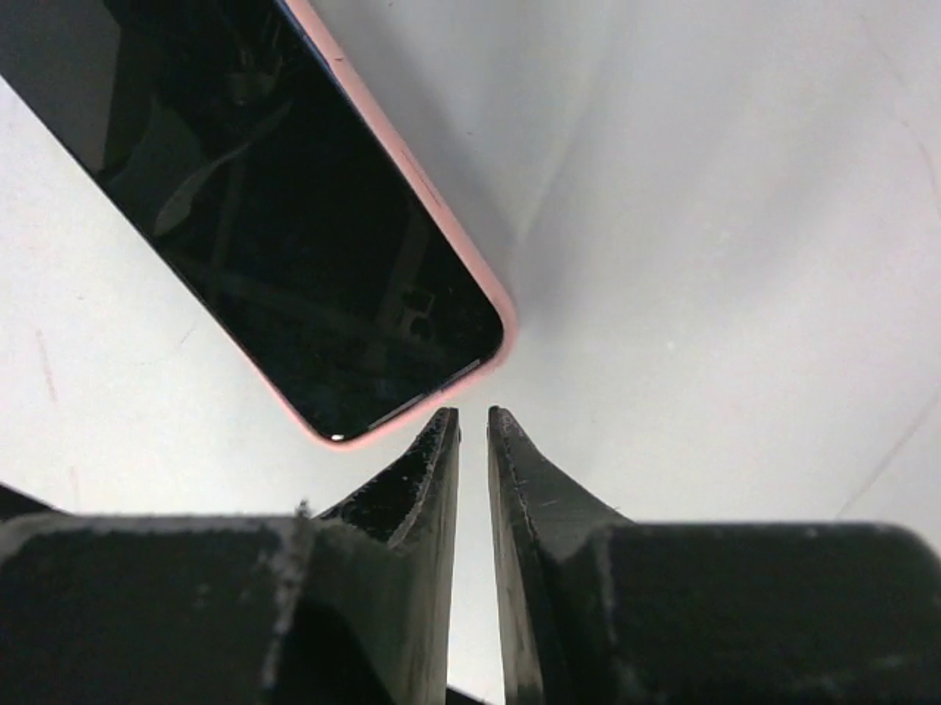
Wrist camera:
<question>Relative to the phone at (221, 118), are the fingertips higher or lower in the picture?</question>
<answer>lower</answer>
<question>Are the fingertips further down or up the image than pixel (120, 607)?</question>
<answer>up</answer>
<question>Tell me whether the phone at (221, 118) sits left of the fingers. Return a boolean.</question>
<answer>true</answer>
